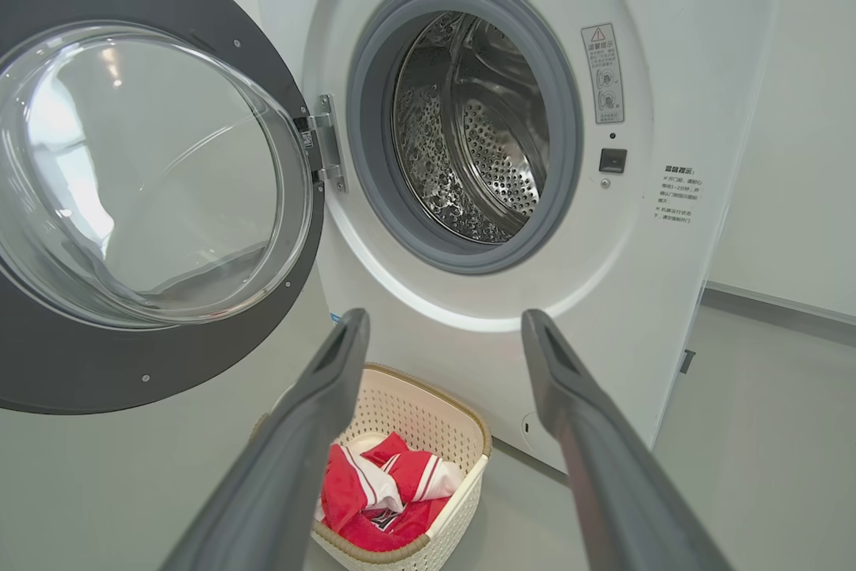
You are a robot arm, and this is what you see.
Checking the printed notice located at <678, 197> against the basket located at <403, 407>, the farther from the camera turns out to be the basket.
